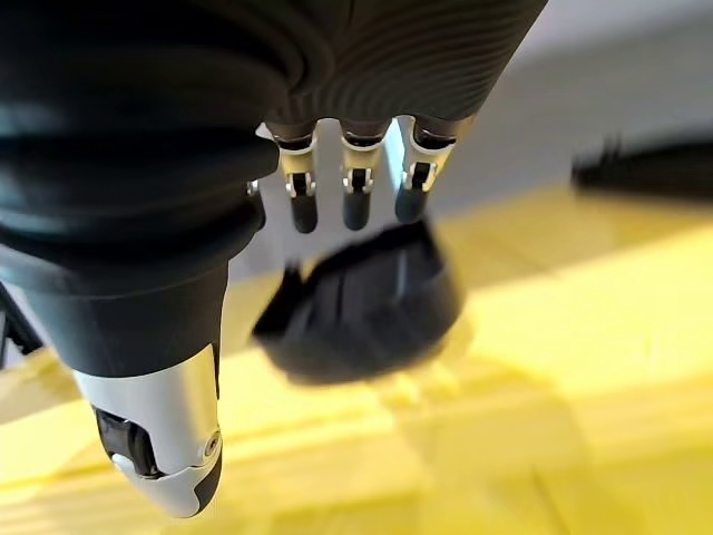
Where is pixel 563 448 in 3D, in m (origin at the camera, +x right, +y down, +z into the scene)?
(0.109, 0.080, 0.172)

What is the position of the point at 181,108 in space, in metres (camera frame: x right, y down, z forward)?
(-0.021, -0.023, 0.047)

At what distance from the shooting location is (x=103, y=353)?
2.59 inches

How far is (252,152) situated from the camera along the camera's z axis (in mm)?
57

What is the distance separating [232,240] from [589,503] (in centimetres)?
18.2

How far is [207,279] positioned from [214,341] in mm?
19

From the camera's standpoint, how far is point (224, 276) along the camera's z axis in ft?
0.241

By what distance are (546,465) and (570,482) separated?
1.2 centimetres

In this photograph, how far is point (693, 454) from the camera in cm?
14.9

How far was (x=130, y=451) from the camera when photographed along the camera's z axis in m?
0.080

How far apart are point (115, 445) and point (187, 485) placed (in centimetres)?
2.2

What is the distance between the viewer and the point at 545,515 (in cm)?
15.0

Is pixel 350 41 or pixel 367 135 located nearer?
pixel 350 41

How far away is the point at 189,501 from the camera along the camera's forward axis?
0.094 meters

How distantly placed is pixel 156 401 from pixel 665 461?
0.203 m

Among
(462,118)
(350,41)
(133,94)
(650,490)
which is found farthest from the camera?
(650,490)

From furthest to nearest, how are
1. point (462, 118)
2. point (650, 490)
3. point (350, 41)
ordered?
point (650, 490) → point (462, 118) → point (350, 41)

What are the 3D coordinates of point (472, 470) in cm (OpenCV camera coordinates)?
(6.7, 9.4, 17.9)

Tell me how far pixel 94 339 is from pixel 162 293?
0.61 inches

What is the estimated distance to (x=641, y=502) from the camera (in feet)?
0.466

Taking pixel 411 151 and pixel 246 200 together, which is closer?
pixel 246 200

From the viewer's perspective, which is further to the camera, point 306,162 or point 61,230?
point 306,162

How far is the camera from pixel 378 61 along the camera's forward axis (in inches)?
2.82
